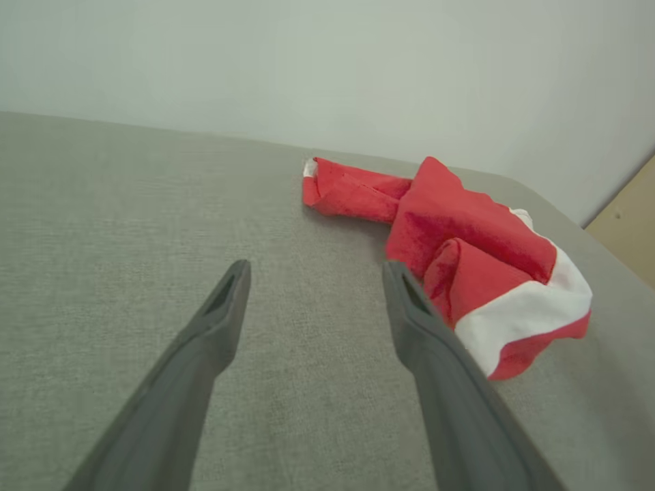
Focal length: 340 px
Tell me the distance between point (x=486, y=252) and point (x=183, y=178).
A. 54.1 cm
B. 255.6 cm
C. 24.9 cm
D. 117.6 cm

C. 24.9 cm

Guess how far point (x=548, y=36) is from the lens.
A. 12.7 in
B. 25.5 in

B. 25.5 in

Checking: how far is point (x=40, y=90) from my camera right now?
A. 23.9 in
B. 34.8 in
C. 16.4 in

C. 16.4 in

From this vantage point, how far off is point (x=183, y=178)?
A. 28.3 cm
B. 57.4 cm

A. 28.3 cm

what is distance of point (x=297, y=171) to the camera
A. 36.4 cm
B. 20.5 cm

A. 36.4 cm

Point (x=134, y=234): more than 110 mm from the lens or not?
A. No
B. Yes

B. Yes

